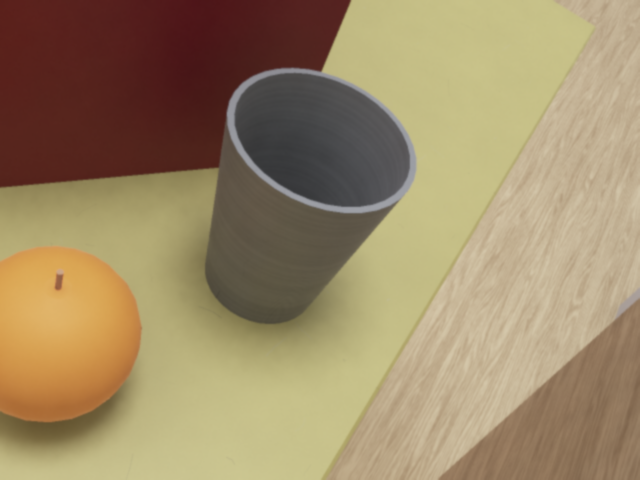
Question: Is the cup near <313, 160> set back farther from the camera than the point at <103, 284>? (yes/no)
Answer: yes

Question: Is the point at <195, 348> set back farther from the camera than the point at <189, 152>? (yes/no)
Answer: no

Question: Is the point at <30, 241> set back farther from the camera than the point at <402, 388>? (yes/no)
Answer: no

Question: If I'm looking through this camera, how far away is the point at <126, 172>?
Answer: It's 42 centimetres away.

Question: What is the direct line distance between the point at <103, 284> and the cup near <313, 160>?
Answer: Roughly 13 centimetres in a straight line.

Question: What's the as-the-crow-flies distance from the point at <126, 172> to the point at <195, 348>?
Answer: roughly 11 centimetres

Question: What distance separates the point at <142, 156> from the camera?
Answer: 41 centimetres, roughly.

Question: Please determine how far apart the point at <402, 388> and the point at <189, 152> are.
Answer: Roughly 98 centimetres in a straight line.

